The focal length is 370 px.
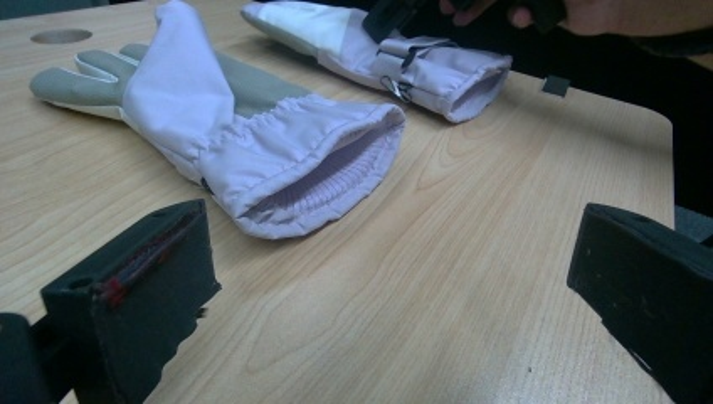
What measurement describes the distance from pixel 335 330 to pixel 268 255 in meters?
0.048

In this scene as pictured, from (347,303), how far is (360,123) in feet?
0.280

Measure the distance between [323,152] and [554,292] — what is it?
11.9cm

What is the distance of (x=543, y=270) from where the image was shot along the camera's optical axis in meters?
0.169

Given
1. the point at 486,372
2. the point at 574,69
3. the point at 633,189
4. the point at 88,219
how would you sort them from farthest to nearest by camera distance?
the point at 574,69 > the point at 633,189 > the point at 88,219 > the point at 486,372

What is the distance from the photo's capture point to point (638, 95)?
1.169 feet

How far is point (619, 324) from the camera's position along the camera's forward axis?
77 mm

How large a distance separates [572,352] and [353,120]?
0.441 feet

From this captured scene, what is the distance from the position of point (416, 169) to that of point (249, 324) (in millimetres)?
135

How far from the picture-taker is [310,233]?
17.6cm

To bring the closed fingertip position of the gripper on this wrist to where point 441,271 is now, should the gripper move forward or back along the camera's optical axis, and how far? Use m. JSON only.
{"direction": "forward", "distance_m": 0.050}

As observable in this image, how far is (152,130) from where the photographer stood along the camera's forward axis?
0.189 meters

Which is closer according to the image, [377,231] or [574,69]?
[377,231]

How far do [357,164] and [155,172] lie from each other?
113 mm

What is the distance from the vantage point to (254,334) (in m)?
0.134

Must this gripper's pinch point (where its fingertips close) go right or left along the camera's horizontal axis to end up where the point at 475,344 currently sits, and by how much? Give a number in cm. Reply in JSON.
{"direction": "right", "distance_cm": 3.5}

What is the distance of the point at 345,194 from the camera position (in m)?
0.191

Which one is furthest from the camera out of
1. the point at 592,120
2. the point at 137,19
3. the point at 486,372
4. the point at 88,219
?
the point at 137,19

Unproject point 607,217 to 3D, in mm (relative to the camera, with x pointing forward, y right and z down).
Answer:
(79, 55, 3)

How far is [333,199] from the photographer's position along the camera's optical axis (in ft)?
0.609

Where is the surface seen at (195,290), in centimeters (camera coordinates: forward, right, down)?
(8.0, -3.5, 1.9)

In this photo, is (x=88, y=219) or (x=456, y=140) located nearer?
(x=88, y=219)

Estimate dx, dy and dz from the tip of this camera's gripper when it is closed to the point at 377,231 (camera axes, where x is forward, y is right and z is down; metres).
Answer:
(0.067, 0.001, 0.007)

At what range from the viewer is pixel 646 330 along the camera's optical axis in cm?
7.1

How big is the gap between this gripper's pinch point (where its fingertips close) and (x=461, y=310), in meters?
0.061

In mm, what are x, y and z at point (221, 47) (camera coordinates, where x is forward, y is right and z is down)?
(363, -136, -154)

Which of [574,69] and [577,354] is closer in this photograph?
[577,354]
